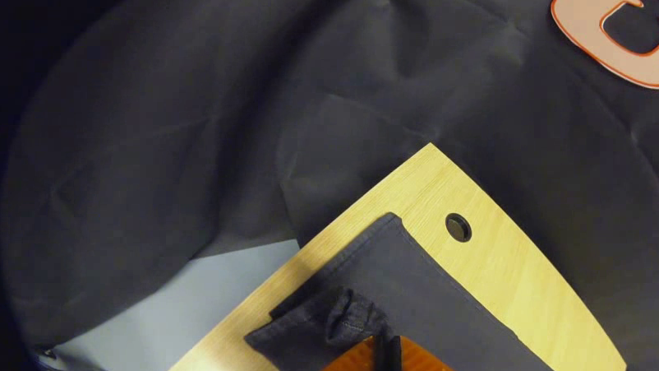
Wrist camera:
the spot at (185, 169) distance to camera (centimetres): 52.3
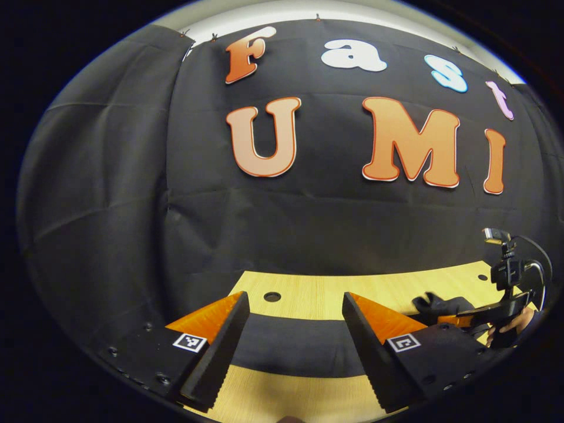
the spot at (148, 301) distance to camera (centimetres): 49.1
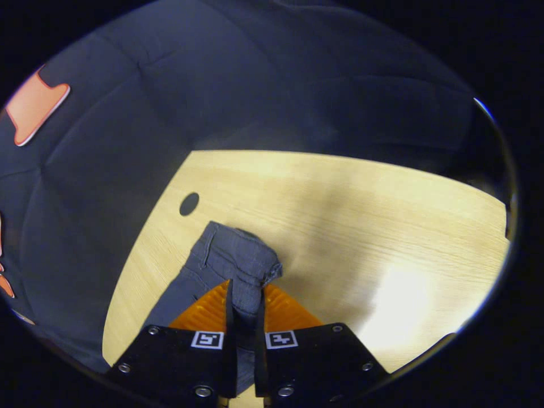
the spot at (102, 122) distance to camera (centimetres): 22.3
